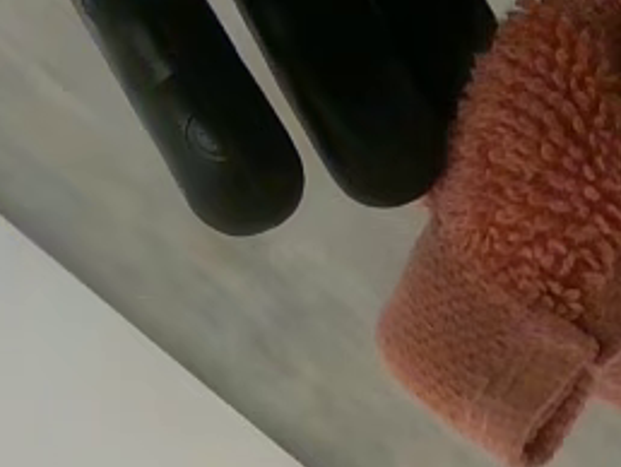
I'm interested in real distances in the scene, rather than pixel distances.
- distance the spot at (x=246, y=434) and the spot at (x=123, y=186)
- Straight line: 21.5 cm.
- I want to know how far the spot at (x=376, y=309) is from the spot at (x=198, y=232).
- Approximately 15.2 cm.
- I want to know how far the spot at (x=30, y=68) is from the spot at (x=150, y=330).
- 22.1 cm or so.
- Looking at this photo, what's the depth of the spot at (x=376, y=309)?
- That's 76.6 cm.
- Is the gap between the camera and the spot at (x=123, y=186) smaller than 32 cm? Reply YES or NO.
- NO
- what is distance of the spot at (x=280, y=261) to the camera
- 76.9 cm or so.
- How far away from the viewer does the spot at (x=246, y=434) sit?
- 75.8 cm.
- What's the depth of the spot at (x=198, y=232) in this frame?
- The spot at (x=198, y=232) sits about 77.1 cm away.
